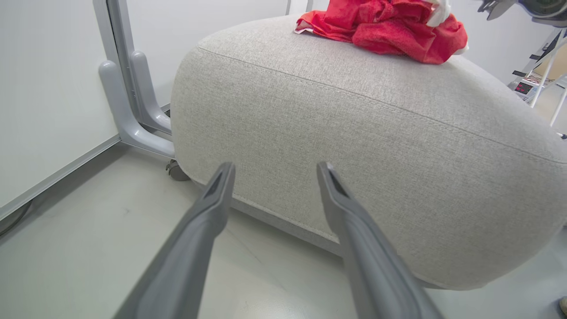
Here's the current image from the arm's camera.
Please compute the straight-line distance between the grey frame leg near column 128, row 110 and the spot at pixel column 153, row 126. It's about 3.1in.
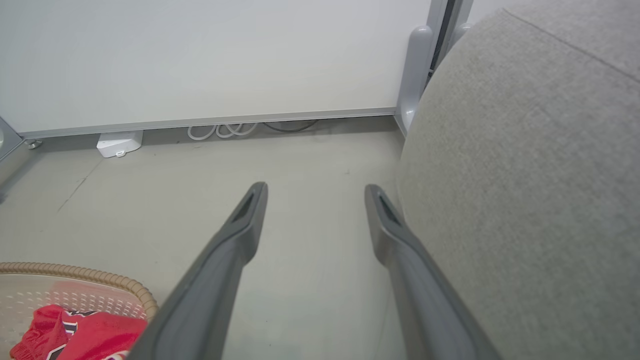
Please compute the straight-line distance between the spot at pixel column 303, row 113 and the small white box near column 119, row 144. It's about 18.1in.
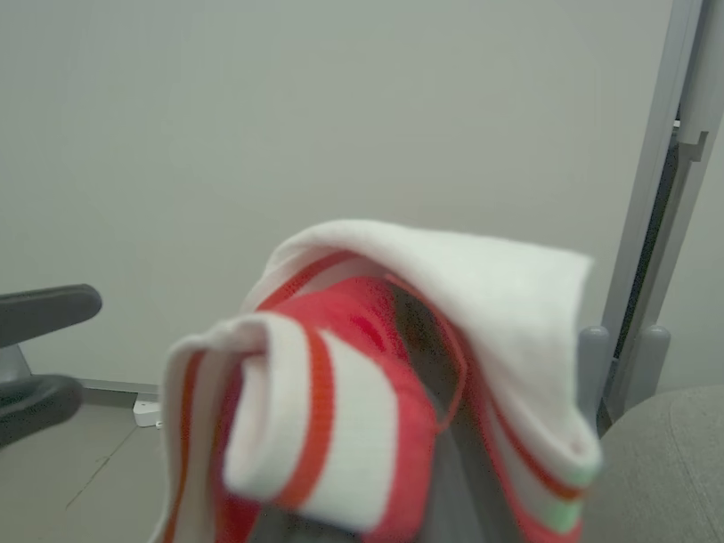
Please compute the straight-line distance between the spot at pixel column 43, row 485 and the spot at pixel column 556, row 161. It's about 34.2in.
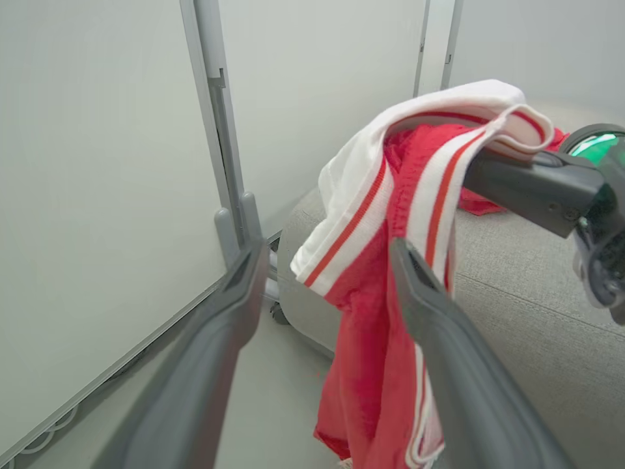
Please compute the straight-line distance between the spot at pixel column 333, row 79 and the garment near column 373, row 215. It's about 34.0in.
